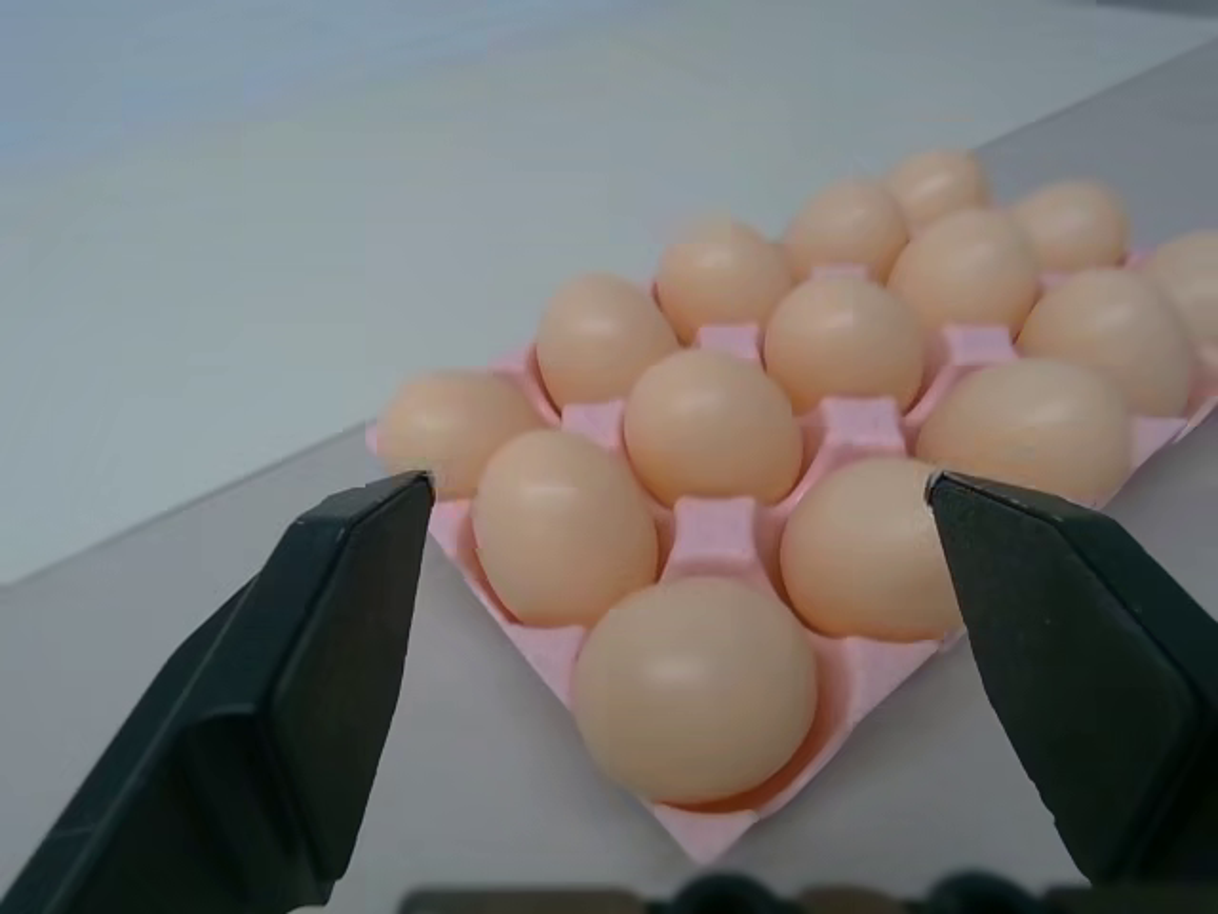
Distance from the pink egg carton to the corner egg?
The corner egg and the pink egg carton sit about 4.1 centimeters from each other.

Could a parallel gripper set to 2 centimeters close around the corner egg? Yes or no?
No

